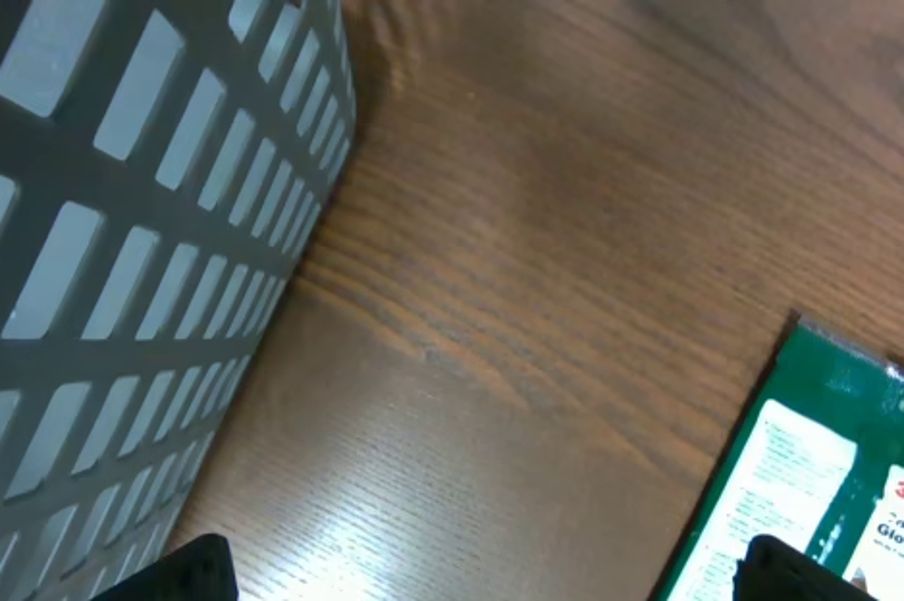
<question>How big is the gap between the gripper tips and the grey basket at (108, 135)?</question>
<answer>roughly 3.8 inches</answer>
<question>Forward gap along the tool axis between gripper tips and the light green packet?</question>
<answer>roughly 7.2 inches</answer>
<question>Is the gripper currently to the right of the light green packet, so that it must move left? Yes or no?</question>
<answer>no</answer>
